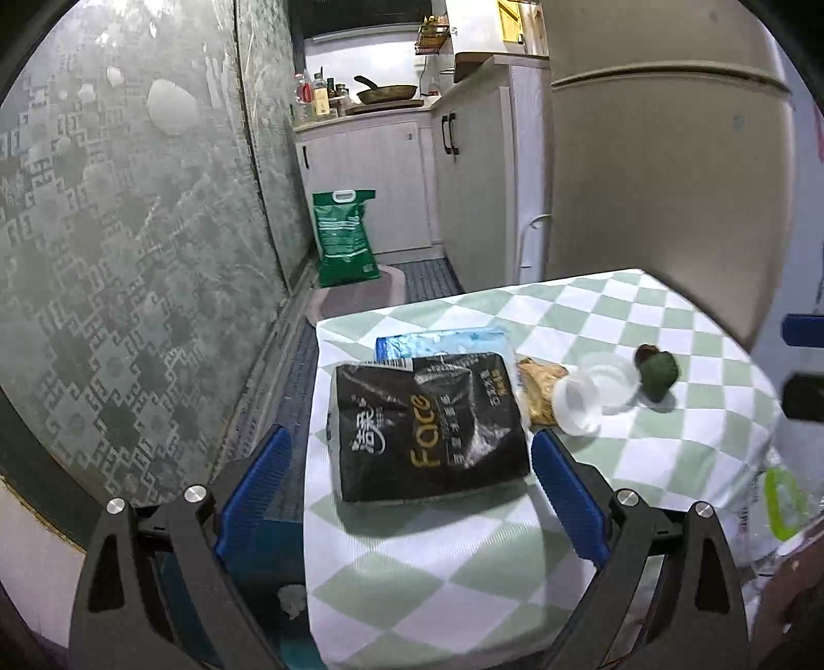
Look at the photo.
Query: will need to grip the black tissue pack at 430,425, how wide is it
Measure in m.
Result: 0.076 m.
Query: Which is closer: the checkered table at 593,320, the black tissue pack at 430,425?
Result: The black tissue pack.
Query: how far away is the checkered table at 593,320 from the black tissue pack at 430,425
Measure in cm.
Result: 16.6 cm.
